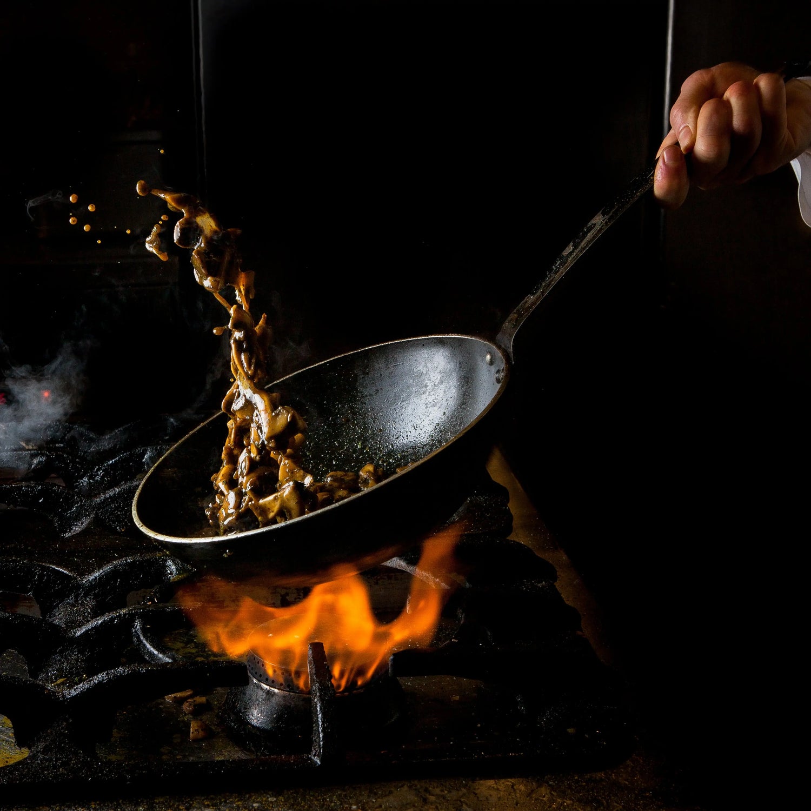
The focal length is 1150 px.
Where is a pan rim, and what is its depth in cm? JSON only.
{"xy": [352, 498], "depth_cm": 66.8}
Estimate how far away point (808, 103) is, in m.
0.924
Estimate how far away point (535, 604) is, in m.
0.771
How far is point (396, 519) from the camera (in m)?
0.688
